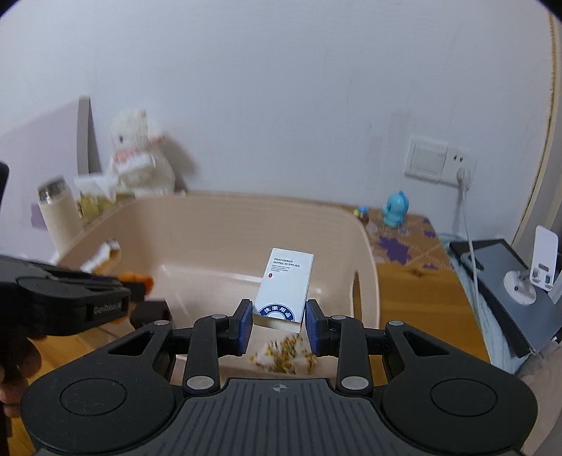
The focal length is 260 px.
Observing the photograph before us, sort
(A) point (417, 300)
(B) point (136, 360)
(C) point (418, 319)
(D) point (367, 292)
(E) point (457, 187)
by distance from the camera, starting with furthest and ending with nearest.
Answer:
(E) point (457, 187) > (A) point (417, 300) > (C) point (418, 319) > (D) point (367, 292) > (B) point (136, 360)

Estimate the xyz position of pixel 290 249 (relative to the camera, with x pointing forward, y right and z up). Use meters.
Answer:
(0.320, 0.011, -0.004)

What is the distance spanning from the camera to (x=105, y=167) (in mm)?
600

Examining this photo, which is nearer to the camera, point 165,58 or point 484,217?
point 165,58

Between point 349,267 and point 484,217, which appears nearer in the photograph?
point 349,267

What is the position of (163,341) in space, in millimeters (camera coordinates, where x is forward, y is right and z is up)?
(75, -38, -31)

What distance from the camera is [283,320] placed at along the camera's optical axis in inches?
5.33

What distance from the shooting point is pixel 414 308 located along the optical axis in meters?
0.32

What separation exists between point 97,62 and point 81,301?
0.70 metres

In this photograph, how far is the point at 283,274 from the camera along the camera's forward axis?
0.16m

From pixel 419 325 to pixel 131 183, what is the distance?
55.6 centimetres

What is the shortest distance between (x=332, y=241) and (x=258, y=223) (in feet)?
0.30

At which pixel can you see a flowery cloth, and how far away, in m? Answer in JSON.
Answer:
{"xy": [281, 358], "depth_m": 0.237}

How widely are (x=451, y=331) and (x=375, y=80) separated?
452mm

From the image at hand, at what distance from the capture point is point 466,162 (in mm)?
450

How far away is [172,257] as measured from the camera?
1.189ft

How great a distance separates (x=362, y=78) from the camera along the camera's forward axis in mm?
408

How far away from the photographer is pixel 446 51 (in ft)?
1.08
